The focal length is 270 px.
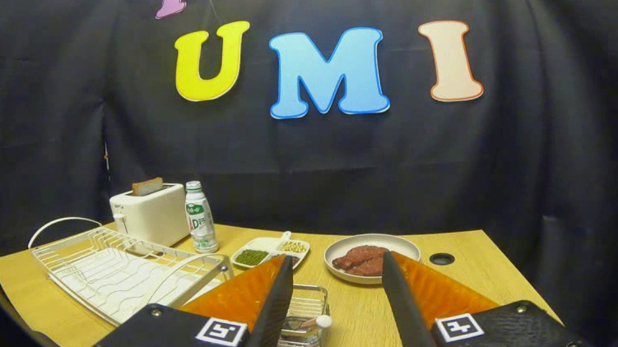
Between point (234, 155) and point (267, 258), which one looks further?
point (234, 155)

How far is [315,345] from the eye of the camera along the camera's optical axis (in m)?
0.25

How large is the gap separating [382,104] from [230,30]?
586 mm

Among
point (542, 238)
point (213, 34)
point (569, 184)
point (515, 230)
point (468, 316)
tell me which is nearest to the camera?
point (468, 316)

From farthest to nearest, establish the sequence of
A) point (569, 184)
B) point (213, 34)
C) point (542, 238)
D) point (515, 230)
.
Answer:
1. point (213, 34)
2. point (515, 230)
3. point (542, 238)
4. point (569, 184)

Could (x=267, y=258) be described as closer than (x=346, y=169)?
Yes

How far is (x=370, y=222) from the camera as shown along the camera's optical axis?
0.77m

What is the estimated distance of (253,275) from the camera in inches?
4.88

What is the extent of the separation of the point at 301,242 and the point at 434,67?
0.66m

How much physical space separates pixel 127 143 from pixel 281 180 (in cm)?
69.0

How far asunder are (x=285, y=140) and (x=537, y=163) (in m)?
0.76

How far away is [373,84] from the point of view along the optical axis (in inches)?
27.79

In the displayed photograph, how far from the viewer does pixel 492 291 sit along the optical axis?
0.34 metres

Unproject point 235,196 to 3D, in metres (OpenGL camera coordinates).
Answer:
(-0.236, -0.088, -0.844)

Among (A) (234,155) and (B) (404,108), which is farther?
(A) (234,155)

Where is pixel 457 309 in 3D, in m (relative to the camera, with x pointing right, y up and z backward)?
(0.053, -0.061, -0.078)

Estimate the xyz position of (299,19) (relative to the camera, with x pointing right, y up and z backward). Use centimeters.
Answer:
(-4.5, 54.8, -71.3)

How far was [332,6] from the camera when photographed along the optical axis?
0.68 metres

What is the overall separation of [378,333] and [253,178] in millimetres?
625

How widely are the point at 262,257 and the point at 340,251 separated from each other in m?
0.18

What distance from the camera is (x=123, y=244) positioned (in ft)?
1.70

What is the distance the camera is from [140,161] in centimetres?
91.1

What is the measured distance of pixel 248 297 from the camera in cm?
10.2
